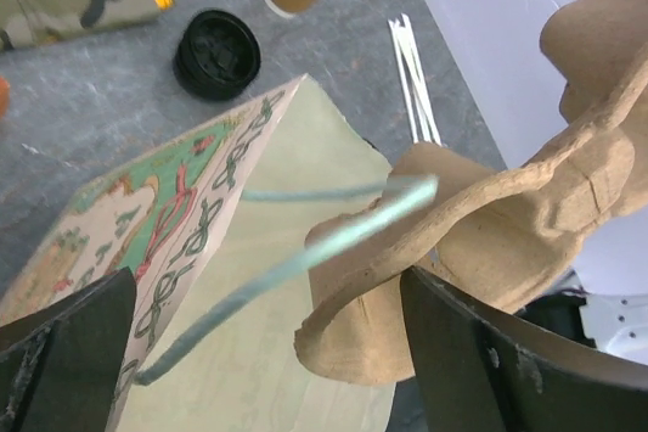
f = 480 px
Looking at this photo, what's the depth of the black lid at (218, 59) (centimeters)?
51.9
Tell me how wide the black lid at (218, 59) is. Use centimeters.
8.7
